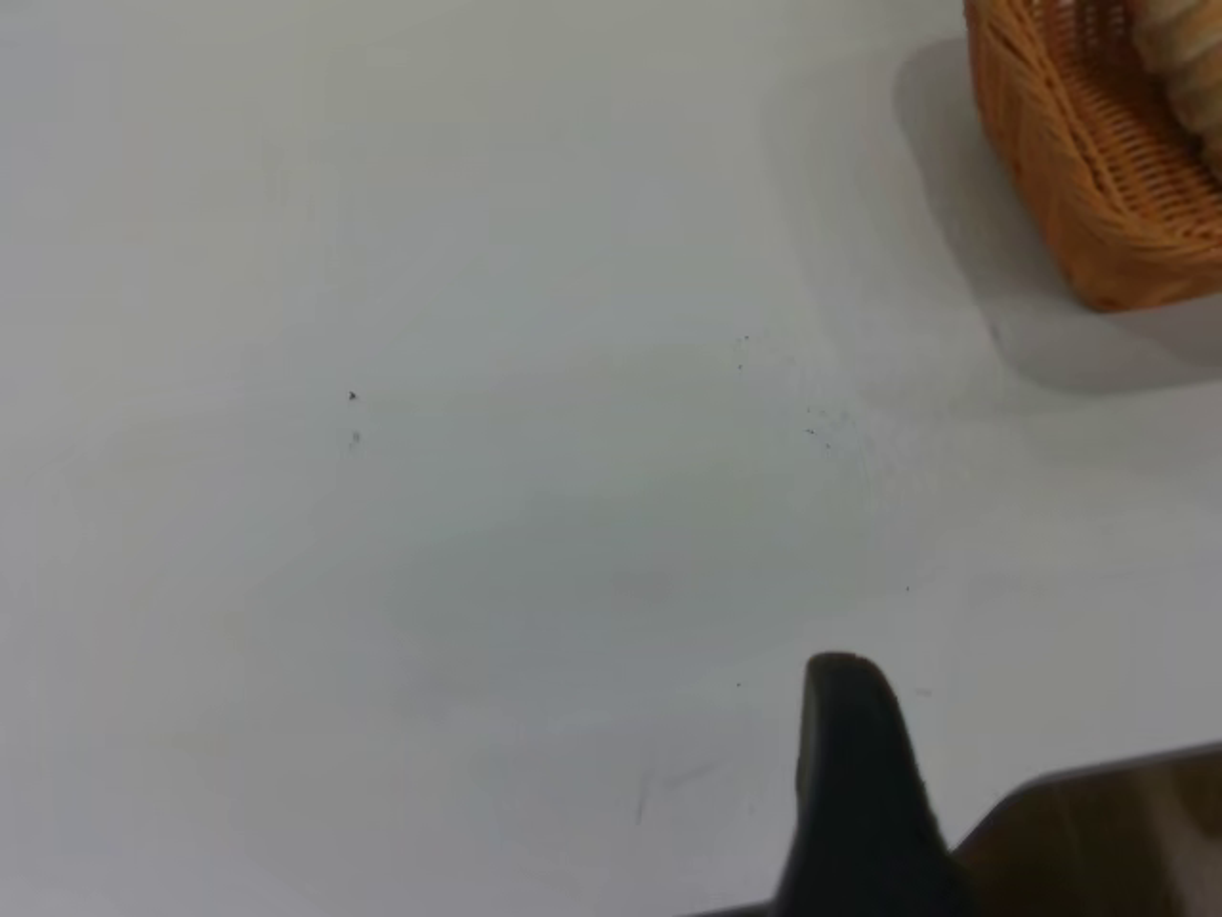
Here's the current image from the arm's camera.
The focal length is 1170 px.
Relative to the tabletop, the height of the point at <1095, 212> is 94 mm.
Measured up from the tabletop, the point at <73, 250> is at 0 mm.
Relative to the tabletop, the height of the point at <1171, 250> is 94 mm.
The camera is 425 mm above the tabletop.
